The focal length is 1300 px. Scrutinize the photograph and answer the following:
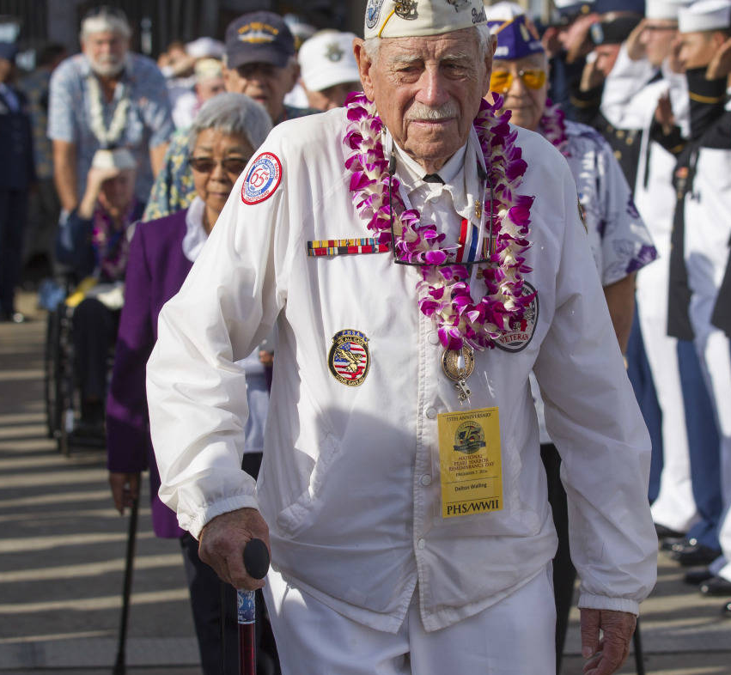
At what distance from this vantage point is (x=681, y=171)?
20.1 feet

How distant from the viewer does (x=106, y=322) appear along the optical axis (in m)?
7.37

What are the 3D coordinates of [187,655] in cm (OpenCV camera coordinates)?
(-68, 121, 495)

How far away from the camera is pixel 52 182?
1428cm

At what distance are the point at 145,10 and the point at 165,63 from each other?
3.01 m

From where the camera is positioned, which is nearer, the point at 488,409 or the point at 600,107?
the point at 488,409

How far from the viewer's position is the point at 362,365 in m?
2.56

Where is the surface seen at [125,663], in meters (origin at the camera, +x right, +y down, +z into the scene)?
(-0.89, 1.21, 4.83)

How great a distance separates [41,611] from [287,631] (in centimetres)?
298

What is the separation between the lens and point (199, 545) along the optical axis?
2.41 m

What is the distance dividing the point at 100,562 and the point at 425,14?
4074 millimetres

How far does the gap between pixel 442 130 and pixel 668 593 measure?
12.0 feet

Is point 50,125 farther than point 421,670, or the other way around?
point 50,125

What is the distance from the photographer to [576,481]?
2760mm

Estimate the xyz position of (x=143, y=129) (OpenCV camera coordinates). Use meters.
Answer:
(-1.38, -1.29, 8.02)

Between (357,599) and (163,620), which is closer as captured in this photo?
(357,599)

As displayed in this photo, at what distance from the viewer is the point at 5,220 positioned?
1272 centimetres

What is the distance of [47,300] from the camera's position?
7793mm

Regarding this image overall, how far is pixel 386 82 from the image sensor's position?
264cm

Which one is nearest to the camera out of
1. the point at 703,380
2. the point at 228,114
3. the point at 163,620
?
the point at 228,114

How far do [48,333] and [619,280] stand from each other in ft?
15.7

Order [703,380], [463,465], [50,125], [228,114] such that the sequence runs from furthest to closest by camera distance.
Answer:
[50,125], [703,380], [228,114], [463,465]

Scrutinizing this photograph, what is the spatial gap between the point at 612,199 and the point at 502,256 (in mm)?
1465
